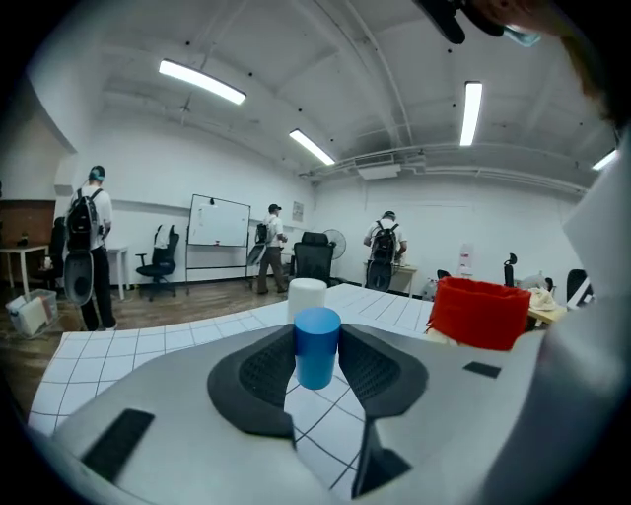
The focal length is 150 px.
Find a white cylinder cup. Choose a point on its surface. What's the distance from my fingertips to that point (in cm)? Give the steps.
Where the fingertips would meet: pixel (326, 320), depth ≈ 11.0 cm
White cylinder cup: pixel (308, 291), depth ≈ 21.8 cm
Ahead = object depth − fingertip depth = 21.8 − 11.0 = 10.8 cm
Right of the fingertips ≈ -2.1 cm
Down from the fingertips ≈ 0.6 cm
Straight-line distance = √(ahead² + right² + down²) = √(10.8² + (-2.1)² + 0.6²) = 11.0 cm
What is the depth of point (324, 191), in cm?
463.4
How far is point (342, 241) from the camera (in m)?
3.86
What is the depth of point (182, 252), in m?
2.19
